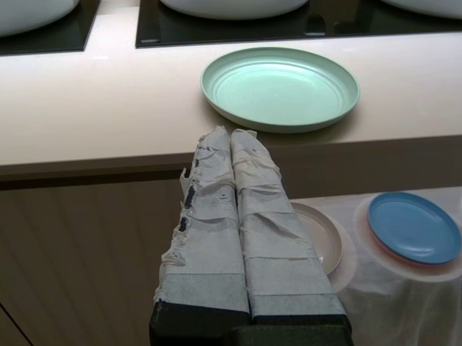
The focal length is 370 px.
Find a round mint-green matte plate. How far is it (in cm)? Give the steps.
Pixel: (278, 89)
Opposite edges: (203, 90), (359, 90)
Span in pixels = 359 − 203 = 156 px
Physical span ≈ 19.5 cm
Depth = focal length × physical span / span in pixels = 370 × 19.5 / 156 = 46.2 cm
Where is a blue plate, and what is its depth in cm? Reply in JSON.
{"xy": [412, 227], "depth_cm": 84.6}
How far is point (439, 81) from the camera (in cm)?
52.7
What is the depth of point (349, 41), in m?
0.628
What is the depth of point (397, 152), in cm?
44.4
